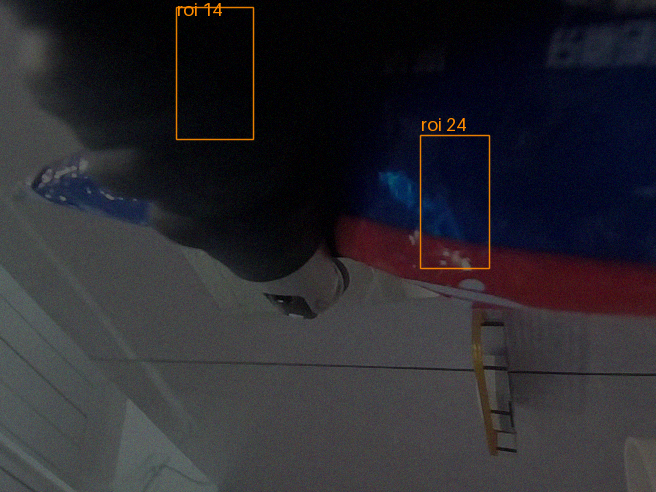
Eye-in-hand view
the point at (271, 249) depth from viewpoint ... 8.1 centimeters
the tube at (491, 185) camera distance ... 6.4 centimeters
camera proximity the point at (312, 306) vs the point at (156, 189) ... The point at (156, 189)
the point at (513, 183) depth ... 6.2 centimeters
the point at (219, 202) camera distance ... 6.6 centimeters
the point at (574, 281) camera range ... 6.8 centimeters
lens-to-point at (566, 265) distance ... 6.6 centimeters
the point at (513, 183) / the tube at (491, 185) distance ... 0.4 centimeters
